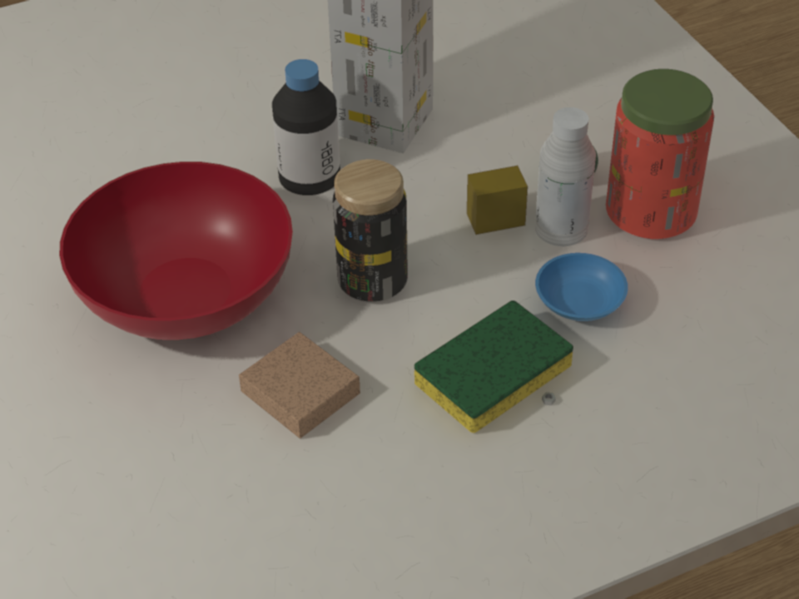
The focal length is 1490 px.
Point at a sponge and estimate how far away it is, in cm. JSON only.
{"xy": [493, 365], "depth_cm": 120.8}
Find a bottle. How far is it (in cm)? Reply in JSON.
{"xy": [305, 131], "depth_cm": 133.9}
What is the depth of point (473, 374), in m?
1.202
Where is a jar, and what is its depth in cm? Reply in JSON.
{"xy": [659, 153], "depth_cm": 126.8}
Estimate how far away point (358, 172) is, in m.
1.236
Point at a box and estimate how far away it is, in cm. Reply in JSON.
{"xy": [300, 384], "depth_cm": 120.0}
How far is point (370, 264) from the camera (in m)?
1.256
